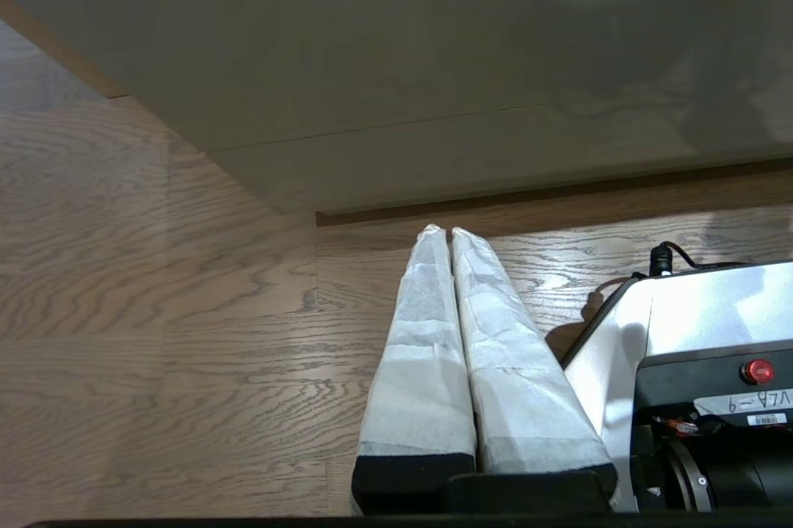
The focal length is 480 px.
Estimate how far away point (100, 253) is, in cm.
96.9
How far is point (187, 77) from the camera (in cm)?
43.0
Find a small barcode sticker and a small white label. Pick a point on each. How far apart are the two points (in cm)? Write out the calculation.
Small barcode sticker: at (755, 419), depth ≈ 55.5 cm
Small white label: at (788, 398), depth ≈ 55.3 cm
Offset across the image ≈ 4.5 cm
Depth offset = 55.5 - 55.3 = 0.2 cm
Distance = √(offset across the image² + depth offset²) = √(4.5² + 0.2²) = 4.5 cm
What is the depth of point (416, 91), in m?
0.487
